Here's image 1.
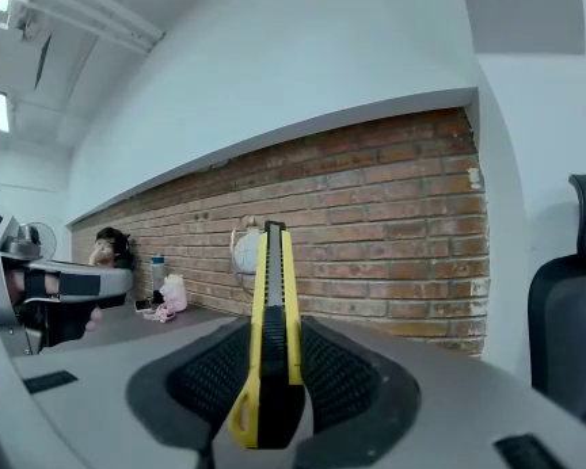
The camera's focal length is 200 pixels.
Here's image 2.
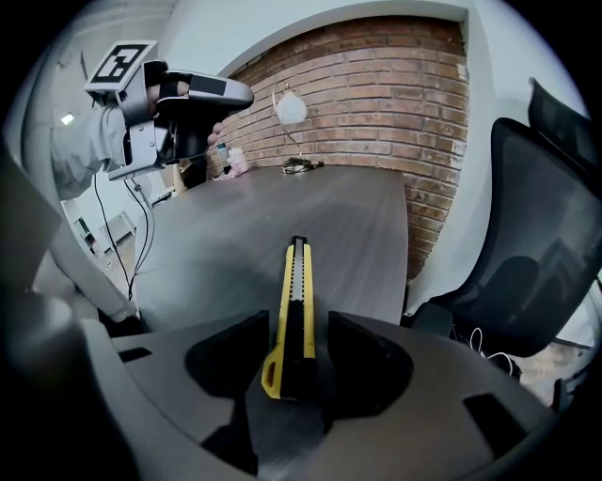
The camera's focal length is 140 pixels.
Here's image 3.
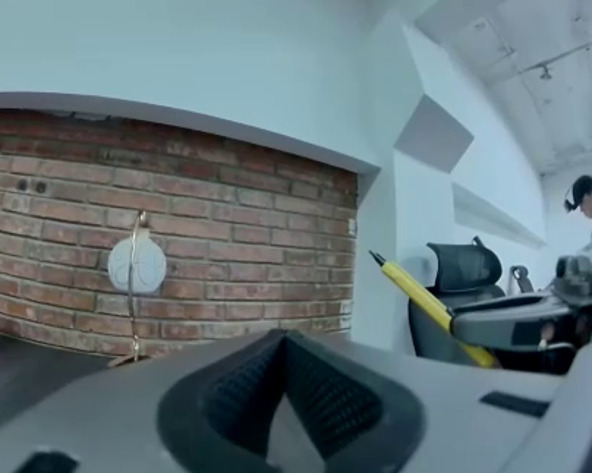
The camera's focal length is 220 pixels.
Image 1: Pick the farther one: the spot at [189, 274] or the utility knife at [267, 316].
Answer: The spot at [189, 274]
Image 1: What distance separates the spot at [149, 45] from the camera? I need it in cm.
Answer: 111 centimeters
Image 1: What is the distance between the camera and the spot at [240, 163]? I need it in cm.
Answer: 83 centimeters
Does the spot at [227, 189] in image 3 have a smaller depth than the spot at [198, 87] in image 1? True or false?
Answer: True
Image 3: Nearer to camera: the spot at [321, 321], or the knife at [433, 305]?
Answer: The knife at [433, 305]
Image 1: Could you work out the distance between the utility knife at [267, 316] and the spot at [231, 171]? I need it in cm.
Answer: 84 centimeters
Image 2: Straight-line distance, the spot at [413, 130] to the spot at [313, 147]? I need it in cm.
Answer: 45 centimeters
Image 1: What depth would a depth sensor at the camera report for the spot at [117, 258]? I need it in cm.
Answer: 107 centimeters
